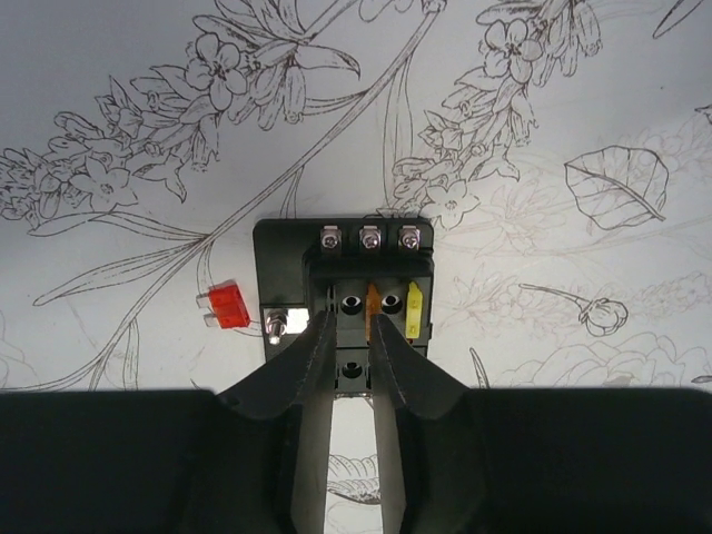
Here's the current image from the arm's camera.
Of the two, pixel column 27, row 287 and pixel column 357, row 415, which is closest to the camera? Reply in plain English.
=> The closer one is pixel column 27, row 287.
Let me know the depth of pixel column 117, row 350. Answer in mm. Roughly is fine. Reply in plain English.
=> Approximately 194 mm.
Could you estimate how far pixel column 407, row 148 is from the camera in mm? Roughly is fine. Reply in plain English.
=> I'd say 162 mm.
Compute the depth of pixel column 437, row 268 in camera coordinates. Answer in mm. Roughly is fine. Reply in plain English.
=> Roughly 183 mm from the viewpoint.
Tell me the distance from the viewpoint to pixel column 397, row 71. Answer in mm. Roughly is fine. Reply in plain English.
=> Roughly 151 mm.
How far apart, point to point, are pixel column 27, row 287 and pixel column 397, row 71 in mm? Roughly is fine. Reply in plain English.
=> The distance is about 172 mm.
What's the camera depth reading for pixel column 597, row 20 in mm? Roughly is fine. Reply in plain English.
=> I'd estimate 147 mm.
how far between pixel column 407, row 148 and pixel column 357, row 415
Answer in mm. Roughly is fine. Reply in plain English.
=> It's about 130 mm.
